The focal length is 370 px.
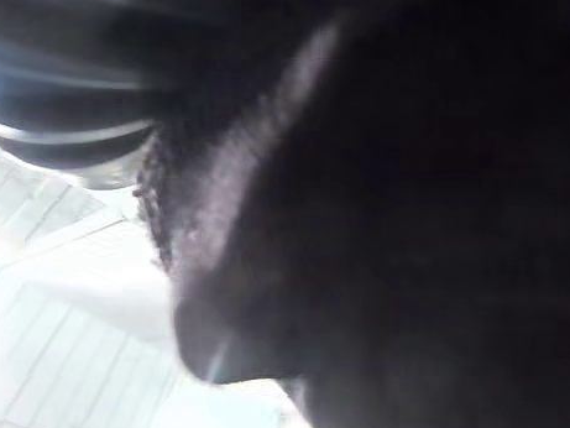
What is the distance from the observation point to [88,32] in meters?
0.054

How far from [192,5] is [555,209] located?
5.4cm

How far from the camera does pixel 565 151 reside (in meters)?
0.043

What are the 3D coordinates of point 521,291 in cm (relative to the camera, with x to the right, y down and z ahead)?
(3.0, 1.0, 4.5)

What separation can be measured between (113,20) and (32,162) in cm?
4.0

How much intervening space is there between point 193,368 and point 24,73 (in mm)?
55

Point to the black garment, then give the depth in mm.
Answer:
[482, 210], 47 mm

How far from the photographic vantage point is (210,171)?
0.063 m

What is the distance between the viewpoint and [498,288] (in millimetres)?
46

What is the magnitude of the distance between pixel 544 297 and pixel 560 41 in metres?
0.031

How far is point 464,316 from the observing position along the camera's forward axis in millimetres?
48

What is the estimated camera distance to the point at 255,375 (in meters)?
0.065

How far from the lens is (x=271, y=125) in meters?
0.056

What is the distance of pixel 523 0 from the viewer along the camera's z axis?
0.141ft

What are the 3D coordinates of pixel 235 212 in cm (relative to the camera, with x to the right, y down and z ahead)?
(-0.8, 0.0, 6.2)
